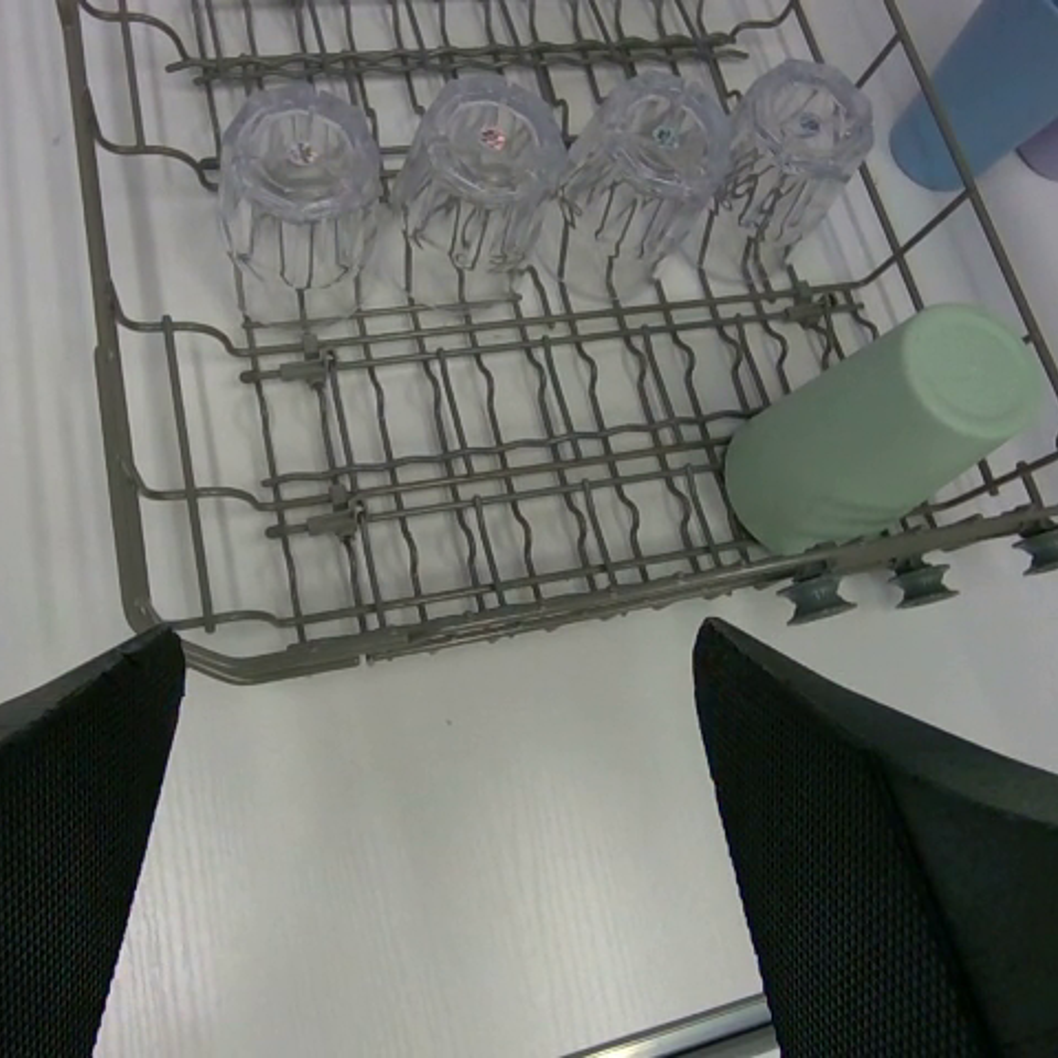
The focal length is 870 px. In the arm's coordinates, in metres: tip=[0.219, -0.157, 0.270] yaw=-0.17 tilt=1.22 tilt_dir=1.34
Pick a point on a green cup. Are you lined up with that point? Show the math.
Green cup: at (882, 430)
Where the gripper would land if lowered straight down: (342, 758)
Gap right in the image ≈ 0.205 m
Gap up in the image ≈ 0.122 m
Image right, in the arm's axes = (cos(yaw), sin(yaw)) = (cos(-0.17), sin(-0.17)) = (0.986, -0.169)
Image up, in the arm's axes = (-sin(yaw), cos(yaw)) = (0.169, 0.986)
Move = gap right · image right + gap up · image up = 0.205 · (0.986, -0.169) + 0.122 · (0.169, 0.986) = (0.223, 0.086) m
New position = tip + move = (0.219, -0.157) + (0.223, 0.086) = (0.442, -0.071) m
Length of the move = √(0.223² + 0.086²) = 0.239 m
Lined up (within 0.02 m)? 0.239 ≥ 0.02, so no
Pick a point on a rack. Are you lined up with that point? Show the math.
Rack: at (117, 508)
Where the gripper would land if lowered straight down: (342, 758)
Gap right in the image ≈ -0.091 m
Gap up in the image ≈ 0.080 m
Image right, in the arm's axes = (cos(yaw), sin(yaw)) = (cos(-0.17), sin(-0.17)) = (0.986, -0.169)
Image up, in the arm's axes = (-sin(yaw), cos(yaw)) = (0.169, 0.986)
Move = gap right · image right + gap up · image up = -0.091 · (0.986, -0.169) + 0.080 · (0.169, 0.986) = (-0.076, 0.094) m
New position = tip + move = (0.219, -0.157) + (-0.076, 0.094) = (0.143, -0.063) m
Length of the move = √((-0.076)² + 0.094²) = 0.121 m
Lined up (within 0.02 m)? 0.121 ≥ 0.02, so no
